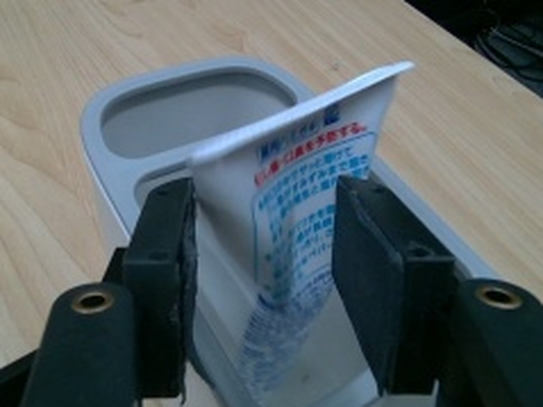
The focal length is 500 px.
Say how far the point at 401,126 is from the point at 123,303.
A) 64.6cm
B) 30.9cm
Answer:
B)
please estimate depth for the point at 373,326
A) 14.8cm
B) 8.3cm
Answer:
B)
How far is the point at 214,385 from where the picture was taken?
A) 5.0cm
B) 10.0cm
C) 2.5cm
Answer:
B)
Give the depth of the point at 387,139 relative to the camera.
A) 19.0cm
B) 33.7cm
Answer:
B)
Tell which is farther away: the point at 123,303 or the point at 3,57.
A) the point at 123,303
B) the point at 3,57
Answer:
B)
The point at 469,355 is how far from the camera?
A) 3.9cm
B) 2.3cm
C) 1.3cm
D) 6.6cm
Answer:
D)
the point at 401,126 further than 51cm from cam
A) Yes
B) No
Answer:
B)
